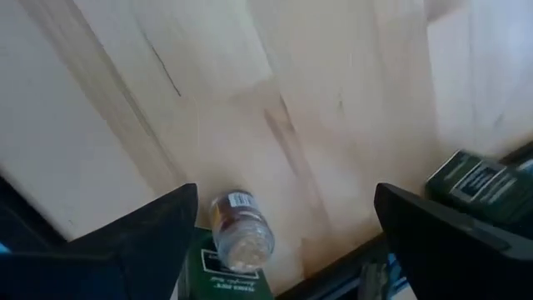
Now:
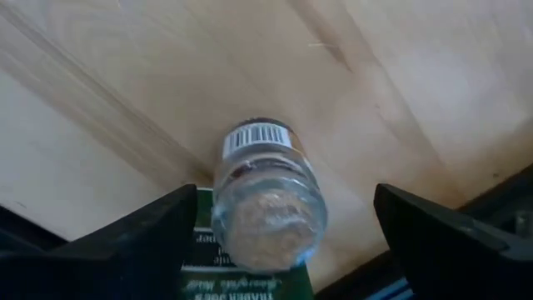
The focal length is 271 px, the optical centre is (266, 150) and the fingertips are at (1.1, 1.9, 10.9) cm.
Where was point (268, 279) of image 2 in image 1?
[249, 281]
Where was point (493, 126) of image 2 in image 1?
[356, 216]
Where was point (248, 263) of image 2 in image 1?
[238, 268]
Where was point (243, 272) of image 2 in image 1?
[237, 277]
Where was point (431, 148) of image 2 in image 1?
[328, 221]
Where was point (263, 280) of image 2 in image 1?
[247, 281]
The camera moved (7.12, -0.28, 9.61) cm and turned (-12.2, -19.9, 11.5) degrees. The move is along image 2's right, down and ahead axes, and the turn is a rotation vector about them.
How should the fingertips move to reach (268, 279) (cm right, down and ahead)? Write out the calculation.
Same point in image 1: (249, 281)
Lens distortion: small
Without the rotation = (249, 281) rotated by (12.2, 19.9, -11.5) degrees = (363, 212)
Shift in x = 363 - 268 = 95 px
Pixels from centre = 363 - 266 = 97 px
Depth = (focal length * move right - pixels from centre * move ahead) / shift = (271 * 7.12 - 97 * 9.61) / 95 = (1929.52 - 932.17) / 95 = 997.35 / 95 = 10.5 cm
Right of the camera = (x - centre x) * depth / focal length = (268 - 266) * 10.5 / 271 = 0.1 cm
Down from the camera = (y - centre y) * depth / focal length = (279 - 150) * 10.5 / 271 = 5.0 cm
From the fingertips = (right, down, depth) - fingertips = (0.1, 5.0, 10.5) - (1.1, 1.9, 10.9) = (-1.0, 3.1, -0.4) cm
Between the fingers? no
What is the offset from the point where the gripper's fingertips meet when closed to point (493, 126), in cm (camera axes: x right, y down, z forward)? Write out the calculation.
Same point in image 1: (356, 216)
Lens distortion: small
Without the rotation = (356, 216) rotated by (12.2, 19.9, -11.5) degrees = (484, 131)
Shift in x = 484 - 493 = -9 px, too small to triangulate
Estimated depth ~ 13.7 cm
Right of the camera ~ 11.7 cm
Down from the camera ~ -1.2 cm
From the fingertips = (right, down, depth) - fingertips = (11.7, -1.2, 13.7) - (1.1, 1.9, 10.9) = (10.6, -3.1, 2.8) cm
Between the fingers? no
